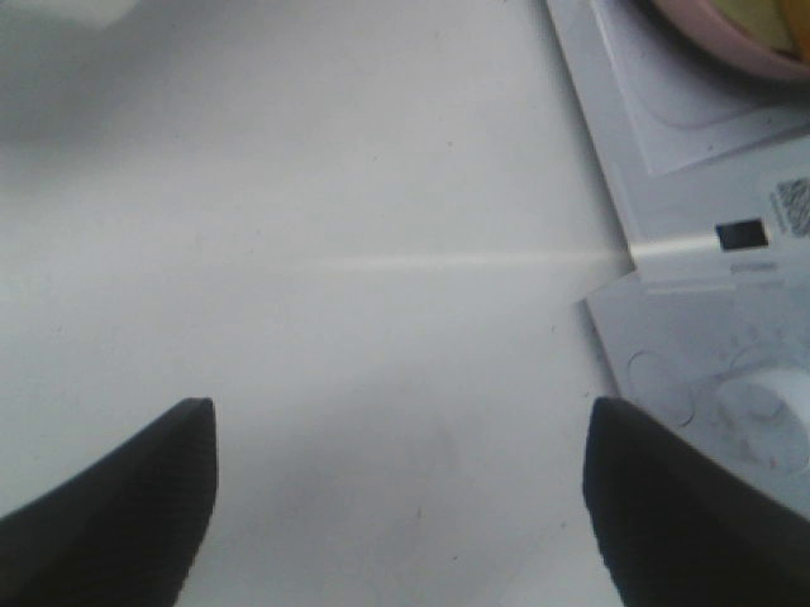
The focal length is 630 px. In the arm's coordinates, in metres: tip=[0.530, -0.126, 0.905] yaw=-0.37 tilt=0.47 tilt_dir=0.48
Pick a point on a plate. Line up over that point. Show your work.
Plate: pixel (728, 36)
Where the gripper would land: (276, 345)
Gap right in the picture: about 0.167 m
Gap up in the picture: about 0.128 m
Picture right, in the arm's axes = (cos(yaw), sin(yaw)) = (cos(-0.37), sin(-0.37)) = (0.932, -0.362)
Picture up, in the arm's axes = (-sin(yaw), cos(yaw)) = (0.362, 0.932)
Move = gap right * picture right + gap up * picture up = 0.167 * (0.932, -0.362) + 0.128 * (0.362, 0.932) = (0.202, 0.059) m
Goal = tip + move = (0.530, -0.126) + (0.202, 0.059) = (0.732, -0.067) m
Length of the move = sqrt(0.202^2 + 0.059^2) = 0.210 m
Lined up before the move (within 0.02 m)? 0.210 >= 0.02, so no
